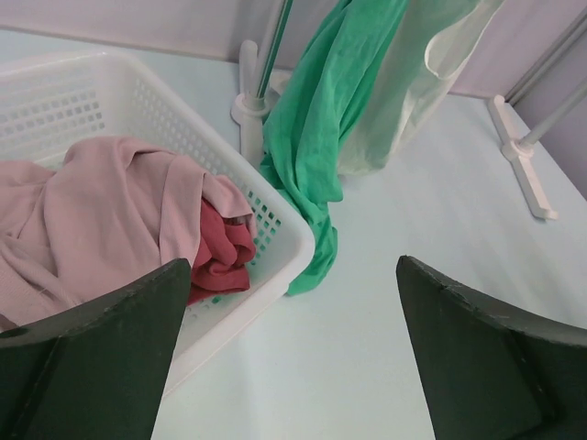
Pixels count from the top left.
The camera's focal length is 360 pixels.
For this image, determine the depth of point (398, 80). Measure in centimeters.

46.5 cm from the camera.

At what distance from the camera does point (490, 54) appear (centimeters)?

That's 81.7 cm.

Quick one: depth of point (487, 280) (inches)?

Estimated at 21.0 in.

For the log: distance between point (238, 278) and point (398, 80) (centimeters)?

The distance is about 32.4 cm.

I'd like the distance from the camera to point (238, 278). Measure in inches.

It's about 14.9 in away.

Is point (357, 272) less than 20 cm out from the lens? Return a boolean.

False

